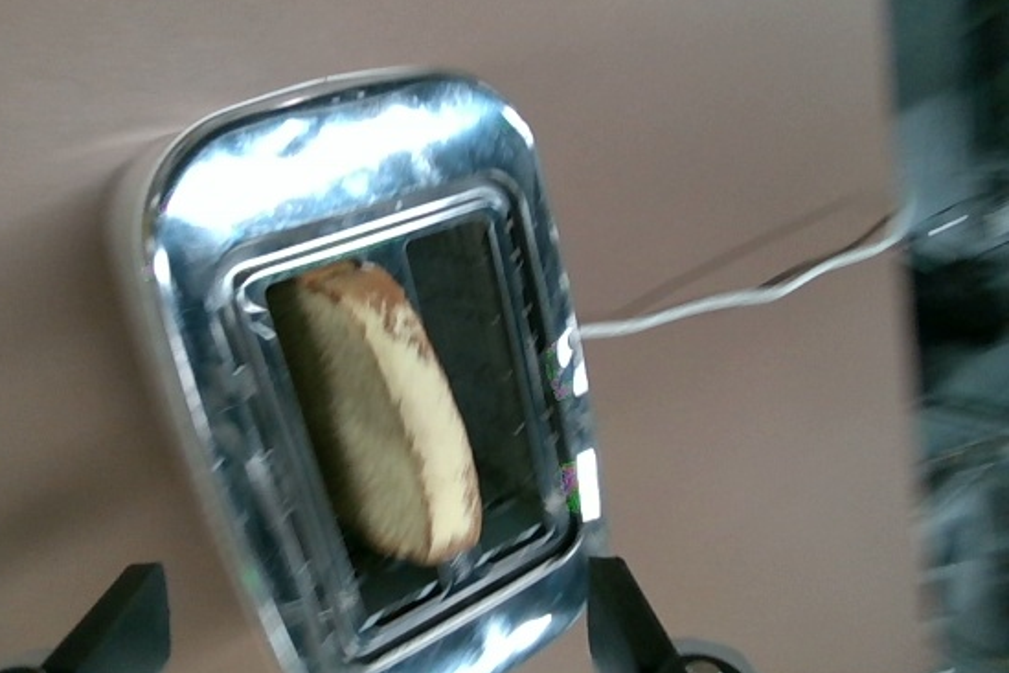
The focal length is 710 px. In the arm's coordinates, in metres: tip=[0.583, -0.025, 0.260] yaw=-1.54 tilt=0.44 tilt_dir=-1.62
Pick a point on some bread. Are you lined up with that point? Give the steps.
Bread: pixel (386, 429)
Spot straight below the gripper: (285, 460)
Gap right in the picture: about 0.027 m
Gap up in the picture: about 0.013 m
Picture right, in the arm's axes = (cos(yaw), sin(yaw)) = (cos(-1.54), sin(-1.54)) = (0.031, -1.000)
Picture up, in the arm's axes = (-sin(yaw), cos(yaw)) = (1.000, 0.031)
Move = gap right * picture right + gap up * picture up = 0.027 * (0.031, -1.000) + 0.013 * (1.000, 0.031) = (0.014, -0.027) m
New position = tip + move = (0.583, -0.025) + (0.014, -0.027) = (0.597, -0.052) m
Distance to move = sqrt(0.014^2 + (-0.027)^2) = 0.030 m
Lined up (within 0.02 m)? 0.030 >= 0.02, so no
